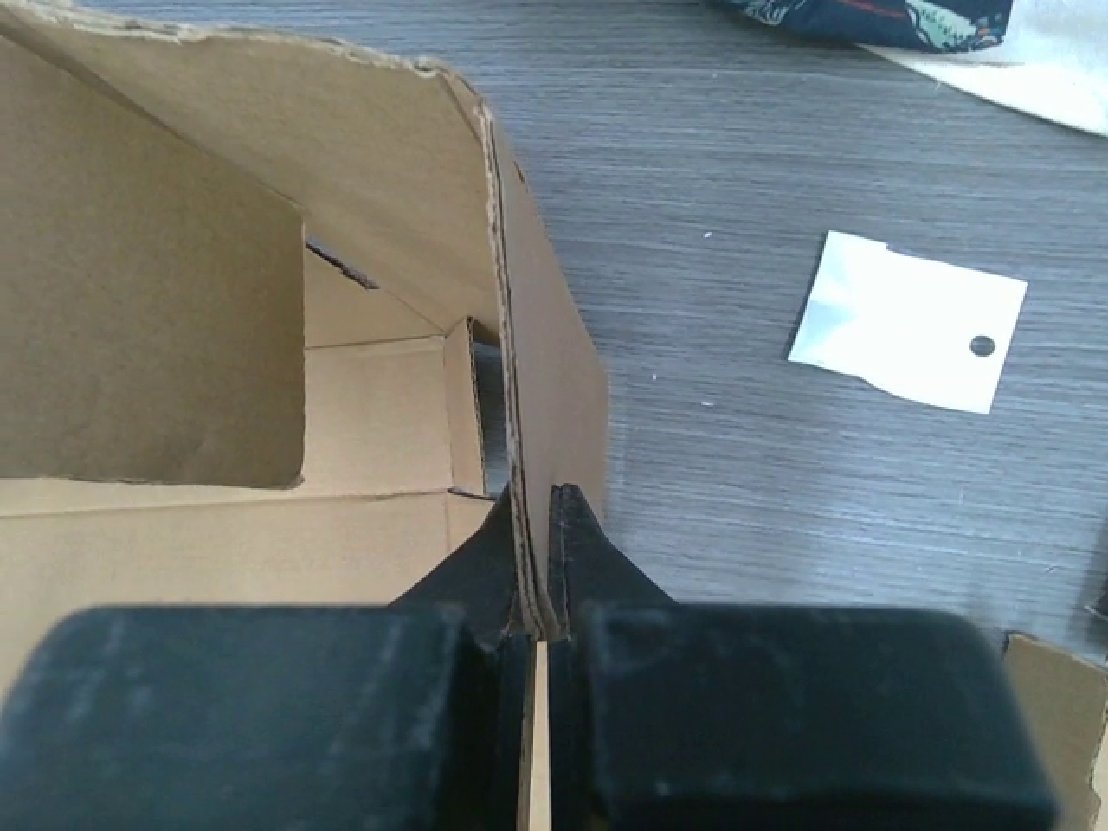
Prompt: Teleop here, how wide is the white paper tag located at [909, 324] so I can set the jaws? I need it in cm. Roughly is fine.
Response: Something like 7 cm.

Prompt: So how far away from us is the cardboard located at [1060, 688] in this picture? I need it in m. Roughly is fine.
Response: Somewhere near 0.19 m.

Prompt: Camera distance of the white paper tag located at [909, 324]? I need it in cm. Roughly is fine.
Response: Around 24 cm.

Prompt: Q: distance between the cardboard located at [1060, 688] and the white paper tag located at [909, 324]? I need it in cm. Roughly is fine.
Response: I'd say 12 cm.

